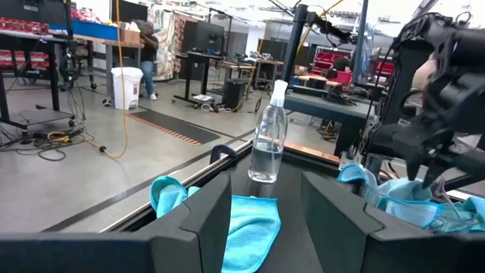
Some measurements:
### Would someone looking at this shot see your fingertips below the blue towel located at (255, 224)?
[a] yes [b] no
[b]

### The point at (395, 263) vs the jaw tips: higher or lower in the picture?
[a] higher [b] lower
[b]

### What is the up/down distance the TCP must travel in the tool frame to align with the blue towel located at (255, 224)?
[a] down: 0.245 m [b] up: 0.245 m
[a]

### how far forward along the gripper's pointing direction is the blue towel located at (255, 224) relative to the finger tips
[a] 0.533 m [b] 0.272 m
[b]

